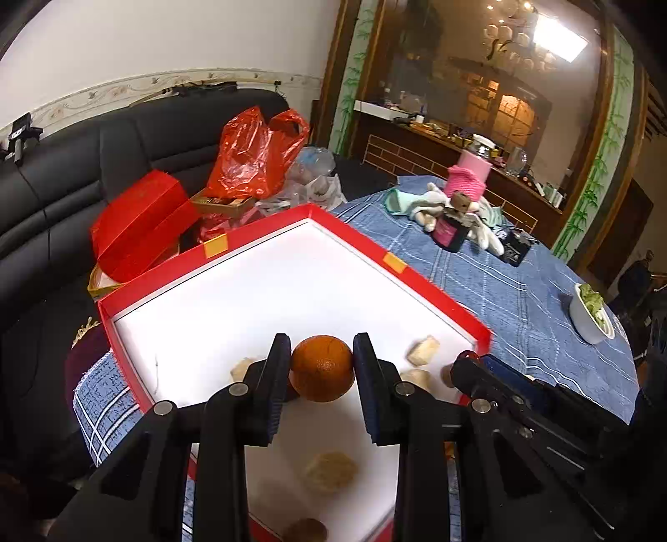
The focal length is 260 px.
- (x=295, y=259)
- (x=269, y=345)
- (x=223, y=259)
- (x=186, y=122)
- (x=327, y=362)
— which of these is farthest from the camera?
(x=186, y=122)

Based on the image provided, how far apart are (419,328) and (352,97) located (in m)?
1.551

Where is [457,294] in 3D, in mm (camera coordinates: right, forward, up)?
(175, 296, -27)

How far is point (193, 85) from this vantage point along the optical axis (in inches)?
33.09

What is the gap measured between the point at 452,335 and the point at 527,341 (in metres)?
0.142

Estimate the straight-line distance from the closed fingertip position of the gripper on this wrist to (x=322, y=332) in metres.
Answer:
0.084

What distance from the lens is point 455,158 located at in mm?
1004

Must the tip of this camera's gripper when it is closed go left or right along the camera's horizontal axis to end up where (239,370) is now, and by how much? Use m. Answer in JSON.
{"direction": "left", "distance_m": 0.054}

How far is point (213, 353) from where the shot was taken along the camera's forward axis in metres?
0.176

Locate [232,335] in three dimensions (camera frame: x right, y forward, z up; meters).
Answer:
(-0.070, 0.192, -0.049)

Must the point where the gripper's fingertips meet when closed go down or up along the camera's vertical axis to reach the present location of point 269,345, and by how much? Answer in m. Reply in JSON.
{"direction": "down", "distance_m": 0.021}

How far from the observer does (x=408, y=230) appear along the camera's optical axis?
0.389m

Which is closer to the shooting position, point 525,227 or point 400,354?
point 400,354

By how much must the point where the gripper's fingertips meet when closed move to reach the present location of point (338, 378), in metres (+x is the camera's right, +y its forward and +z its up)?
(0.008, -0.018, -0.014)

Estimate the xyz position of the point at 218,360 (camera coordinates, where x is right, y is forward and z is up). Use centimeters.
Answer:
(-7.7, 17.3, -6.4)

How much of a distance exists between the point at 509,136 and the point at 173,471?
1.541 meters

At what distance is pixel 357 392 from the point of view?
7.03 inches

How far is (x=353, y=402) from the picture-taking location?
6.76 inches

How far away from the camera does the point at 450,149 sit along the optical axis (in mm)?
995

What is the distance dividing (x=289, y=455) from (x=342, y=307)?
0.141 meters

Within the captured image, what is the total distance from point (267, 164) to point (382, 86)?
3.423ft

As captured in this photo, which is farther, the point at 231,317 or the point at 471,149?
the point at 471,149

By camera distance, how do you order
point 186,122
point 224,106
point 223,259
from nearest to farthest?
point 223,259 < point 186,122 < point 224,106

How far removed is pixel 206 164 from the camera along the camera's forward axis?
0.923m

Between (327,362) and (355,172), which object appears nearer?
(327,362)

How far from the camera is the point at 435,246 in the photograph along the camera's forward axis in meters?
0.377

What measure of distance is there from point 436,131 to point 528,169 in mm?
522
